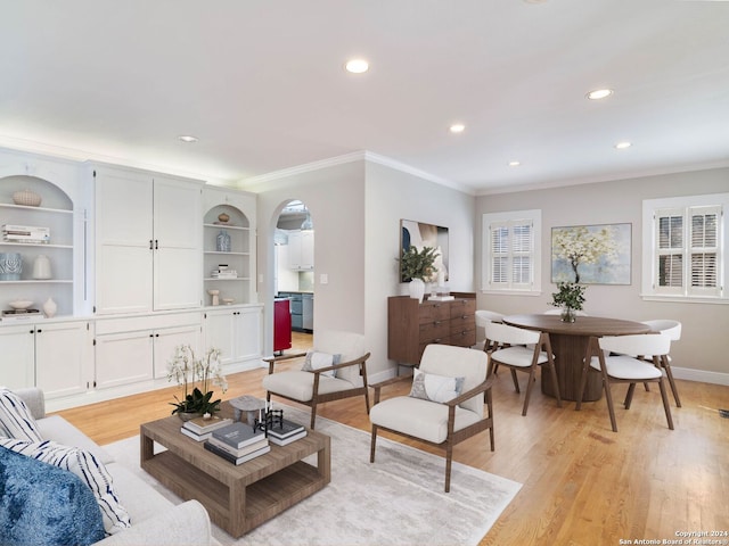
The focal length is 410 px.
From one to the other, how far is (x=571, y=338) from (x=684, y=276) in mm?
2271

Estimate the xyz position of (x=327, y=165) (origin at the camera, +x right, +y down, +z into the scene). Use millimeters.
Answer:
(-460, -1339, 5062)

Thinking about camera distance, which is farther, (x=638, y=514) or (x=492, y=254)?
(x=492, y=254)

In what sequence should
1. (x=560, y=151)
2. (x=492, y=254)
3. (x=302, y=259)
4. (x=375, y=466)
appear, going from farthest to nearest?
(x=302, y=259), (x=492, y=254), (x=560, y=151), (x=375, y=466)

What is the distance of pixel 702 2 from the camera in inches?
81.0

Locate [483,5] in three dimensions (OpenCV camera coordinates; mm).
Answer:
(605, -1363, 2068)

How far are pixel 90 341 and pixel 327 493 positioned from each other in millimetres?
3214

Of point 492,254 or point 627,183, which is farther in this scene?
point 492,254

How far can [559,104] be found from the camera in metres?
3.31

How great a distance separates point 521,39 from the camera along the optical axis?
2369mm

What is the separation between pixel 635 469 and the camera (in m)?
2.84

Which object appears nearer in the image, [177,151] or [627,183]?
[177,151]

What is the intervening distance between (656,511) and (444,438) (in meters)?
1.24

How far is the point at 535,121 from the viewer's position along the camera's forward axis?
145 inches

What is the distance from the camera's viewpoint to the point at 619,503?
7.96 ft

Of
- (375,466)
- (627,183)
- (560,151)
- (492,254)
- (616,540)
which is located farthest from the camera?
(492,254)

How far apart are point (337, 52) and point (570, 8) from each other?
130cm

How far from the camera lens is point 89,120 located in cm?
367

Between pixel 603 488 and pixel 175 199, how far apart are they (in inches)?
197

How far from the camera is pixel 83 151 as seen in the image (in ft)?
15.0

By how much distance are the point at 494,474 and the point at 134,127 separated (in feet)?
14.0

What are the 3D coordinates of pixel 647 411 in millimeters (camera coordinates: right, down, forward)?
(2806, 1372, 4035)

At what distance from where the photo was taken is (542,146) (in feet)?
14.6
